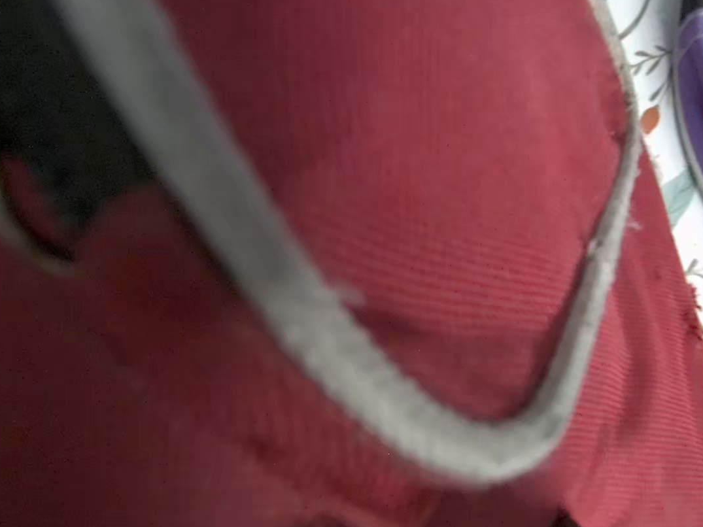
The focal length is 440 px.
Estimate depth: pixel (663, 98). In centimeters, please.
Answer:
About 15.1 cm.
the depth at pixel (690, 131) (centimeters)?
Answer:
About 14.4 cm from the camera.
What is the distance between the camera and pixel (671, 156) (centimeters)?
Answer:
Somewhere near 14.8 cm.
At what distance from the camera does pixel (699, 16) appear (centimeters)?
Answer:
About 13.5 cm.
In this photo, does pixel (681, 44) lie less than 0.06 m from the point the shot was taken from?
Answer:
no
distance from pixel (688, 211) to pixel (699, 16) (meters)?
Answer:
Roughly 0.060 m.
